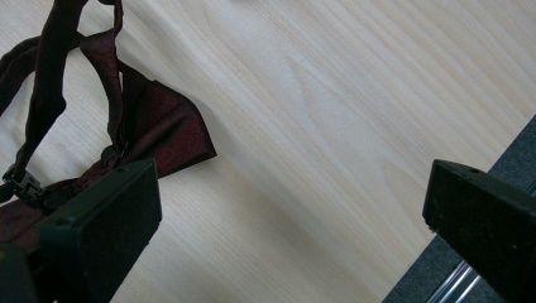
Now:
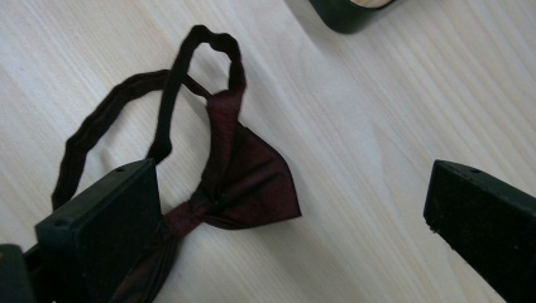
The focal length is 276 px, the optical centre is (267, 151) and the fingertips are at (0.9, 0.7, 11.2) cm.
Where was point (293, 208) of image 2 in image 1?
[205, 147]
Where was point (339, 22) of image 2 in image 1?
out of view
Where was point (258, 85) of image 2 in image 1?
[163, 37]
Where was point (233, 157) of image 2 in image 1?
[136, 106]
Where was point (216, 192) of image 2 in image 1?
[119, 141]
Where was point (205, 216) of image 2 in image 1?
[116, 169]
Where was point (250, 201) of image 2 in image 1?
[163, 149]
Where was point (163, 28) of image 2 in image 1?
out of view
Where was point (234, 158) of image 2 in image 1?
[138, 107]
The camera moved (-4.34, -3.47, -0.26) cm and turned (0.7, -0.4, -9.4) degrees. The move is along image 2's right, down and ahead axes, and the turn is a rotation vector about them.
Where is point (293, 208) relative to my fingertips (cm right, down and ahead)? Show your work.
In image 1: (205, 147)
Lens distortion: small
Corrected for the turn = (205, 147) rotated by (-0.7, 0.4, 9.4) degrees = (208, 140)
Parallax in x = 208 - 293 = -85 px
Pixels from centre = 208 - 267 = -59 px
Depth = (focal length * move right - pixels from centre * move ahead) / parallax = (276 * (-4.34) - (-59) * (-0.26)) / (-85) = (-1197.84 - 15.34) / (-85) = -1213.18 / (-85) = 14.3 cm
Right of the camera = (x - centre x) * depth / focal length = (293 - 267) * 14.3 / 276 = 1.3 cm
Down from the camera = (y - centre y) * depth / focal length = (208 - 151) * 14.3 / 276 = 3.0 cm
From the fingertips = (right, down, depth) - fingertips = (1.3, 3.0, 14.3) - (0.9, 0.7, 11.2) = (0.4, 2.3, 3.1) cm
Would the fingertips close on that exact spot? no
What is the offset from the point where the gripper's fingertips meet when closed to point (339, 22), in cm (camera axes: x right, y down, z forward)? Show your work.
In image 1: out of view, so can't triangulate
Depth ≈ 16.0 cm
Right of the camera = (x - centre x) * depth / focal length = (339 - 267) * 16.0 / 276 = 4.2 cm
Down from the camera = (y - centre y) * depth / focal length = (22 - 151) * 16.0 / 276 = -7.5 cm
From the fingertips = (right, down, depth) - fingertips = (4.2, -7.5, 16.0) - (0.9, 0.7, 11.2) = (3.3, -8.2, 4.8) cm
Would the fingertips close on that exact spot? no
